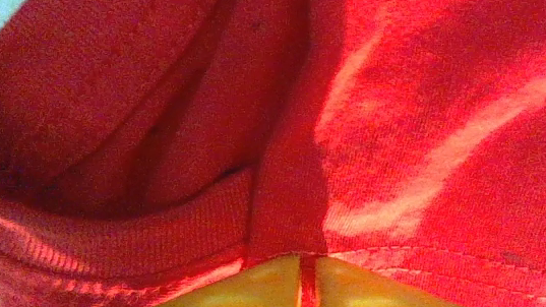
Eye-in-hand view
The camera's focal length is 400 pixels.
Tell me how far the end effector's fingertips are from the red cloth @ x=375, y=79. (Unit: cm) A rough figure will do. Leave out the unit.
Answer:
5
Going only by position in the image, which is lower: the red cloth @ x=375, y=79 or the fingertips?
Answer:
the fingertips
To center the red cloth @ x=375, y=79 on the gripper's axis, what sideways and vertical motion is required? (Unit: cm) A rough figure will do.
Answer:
1 to the right and 5 up
